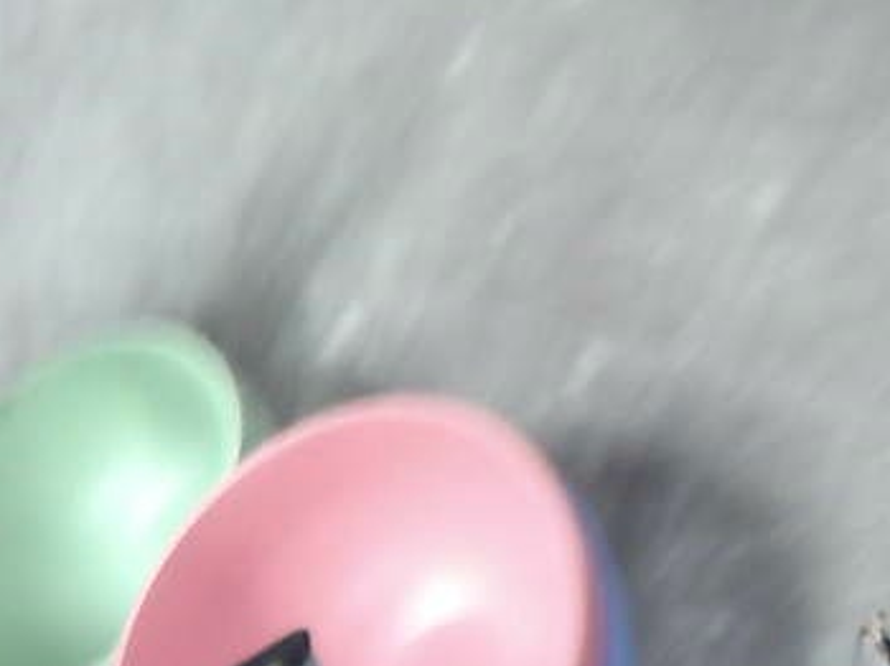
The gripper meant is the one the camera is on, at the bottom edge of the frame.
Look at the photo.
Centering the tool tip on the green bowl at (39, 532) calls for a sideways translation of 8.7 inches to the left.
The forward distance from the fingertips along the gripper's pointing direction to the green bowl is 12.1 inches.
